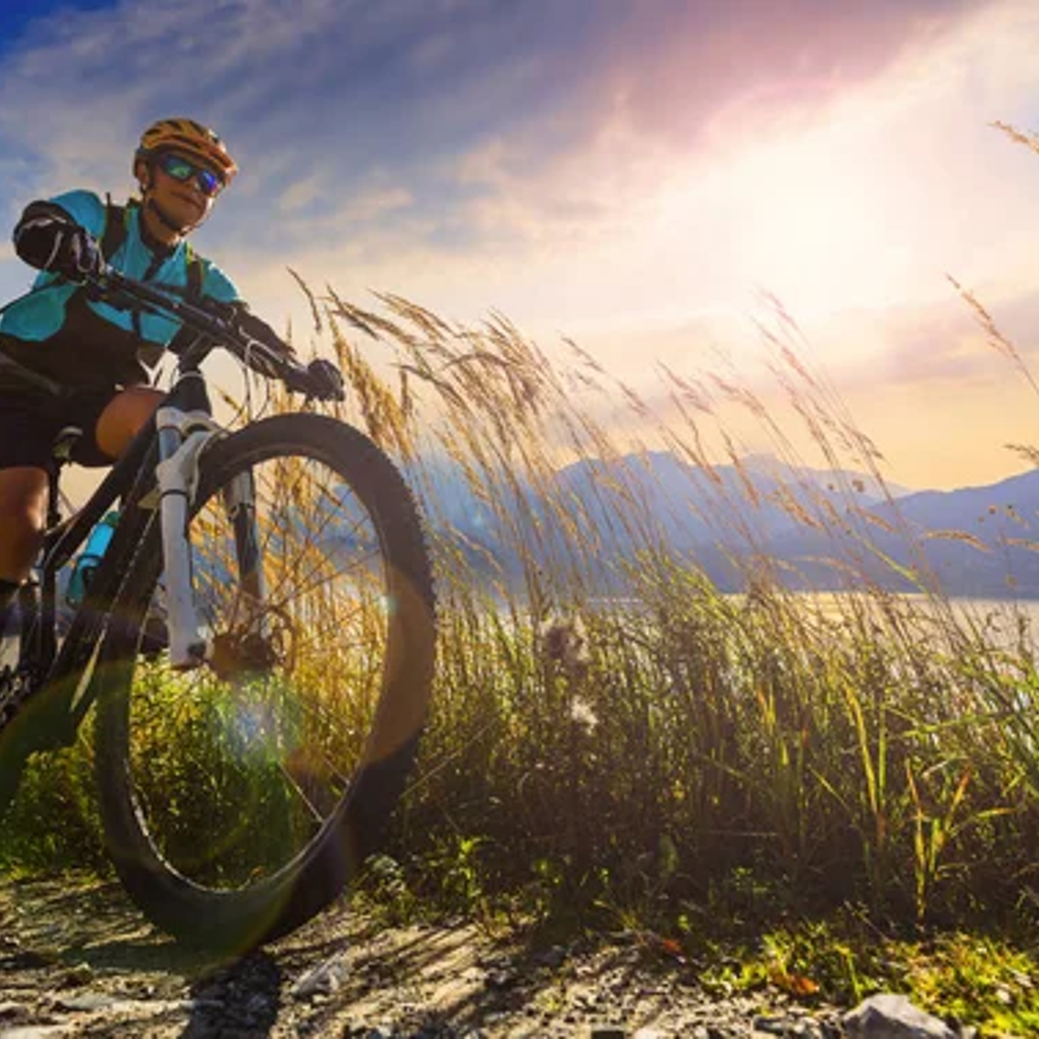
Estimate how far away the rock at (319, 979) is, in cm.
186.1
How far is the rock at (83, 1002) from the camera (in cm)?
180.0
